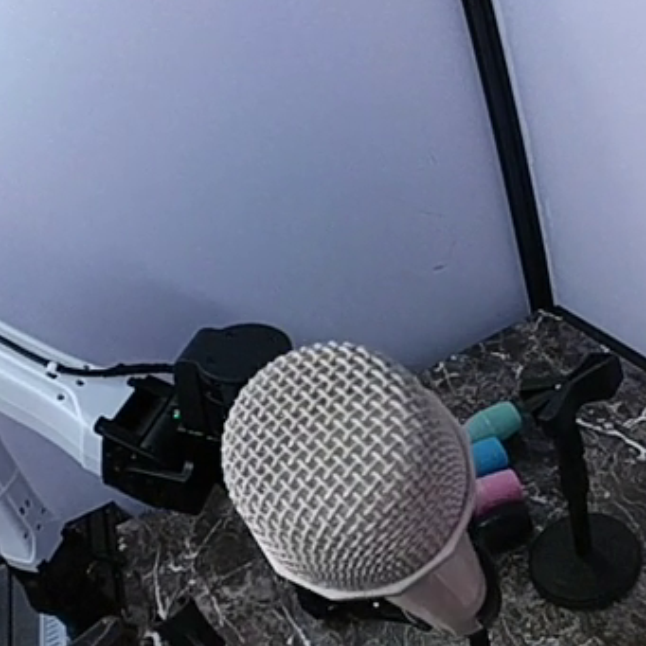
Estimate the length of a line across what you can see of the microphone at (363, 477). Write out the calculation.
Real size ~ 5.1 cm
Edges: (223, 438), (473, 509)
Size in the image = sqrt((473 - 223)**2 + (509 - 438)**2) = 260 px
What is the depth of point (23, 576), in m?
0.554
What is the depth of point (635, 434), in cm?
71.5
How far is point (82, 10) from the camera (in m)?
0.602
